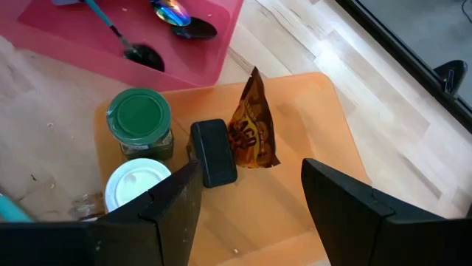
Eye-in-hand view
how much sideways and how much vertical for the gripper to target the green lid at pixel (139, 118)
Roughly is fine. 0.08 m to the left, 0.00 m up
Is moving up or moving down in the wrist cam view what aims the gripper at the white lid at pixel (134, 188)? down
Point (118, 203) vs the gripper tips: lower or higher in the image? lower
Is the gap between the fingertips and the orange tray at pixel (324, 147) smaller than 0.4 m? yep
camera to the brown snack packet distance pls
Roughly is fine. 0.22 m
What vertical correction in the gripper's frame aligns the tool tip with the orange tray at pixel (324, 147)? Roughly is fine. 0.07 m down
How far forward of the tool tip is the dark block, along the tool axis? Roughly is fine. 0.09 m
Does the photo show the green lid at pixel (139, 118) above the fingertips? yep
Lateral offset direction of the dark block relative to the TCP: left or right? left
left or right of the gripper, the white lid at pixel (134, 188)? left
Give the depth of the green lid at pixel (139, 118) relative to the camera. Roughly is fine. 0.17 m
